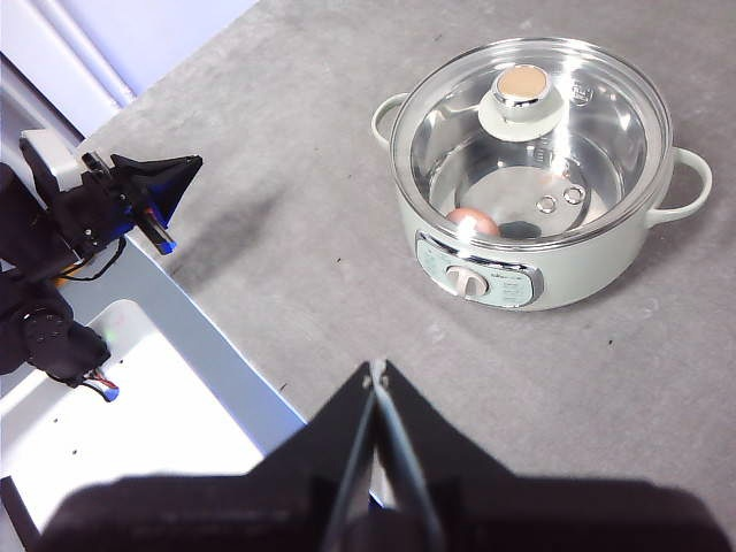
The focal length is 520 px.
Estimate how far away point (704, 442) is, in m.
0.440
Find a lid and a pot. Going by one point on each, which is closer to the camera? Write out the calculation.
Lid: pixel (587, 128), depth ~ 51.5 cm
Pot: pixel (575, 282), depth ~ 45.1 cm
Comparison: 45.1 < 51.5
Answer: pot
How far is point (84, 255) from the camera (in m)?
0.494
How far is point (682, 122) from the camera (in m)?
0.593
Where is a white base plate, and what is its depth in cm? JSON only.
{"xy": [139, 427], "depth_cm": 55.3}
